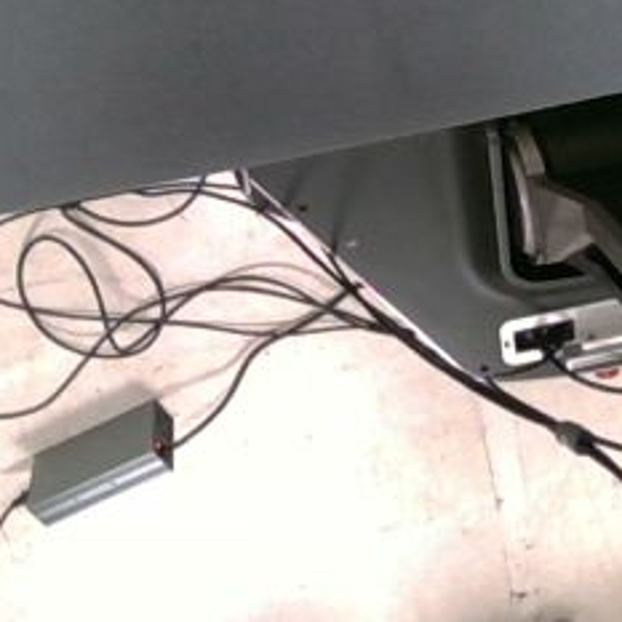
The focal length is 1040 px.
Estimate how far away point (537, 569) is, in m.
1.71
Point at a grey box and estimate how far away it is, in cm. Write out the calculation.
Location: (116, 455)
Endpoints: (30, 491), (173, 430)
Apparent span = sqrt((173 - 30)^2 + (491 - 430)^2) = 155 px
True span ≈ 22.3 cm
Distance = focal length * true span / apparent span = 1040 * 22.3 / 155 = 149.6 cm
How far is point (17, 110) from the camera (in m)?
0.21
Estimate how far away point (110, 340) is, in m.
1.38
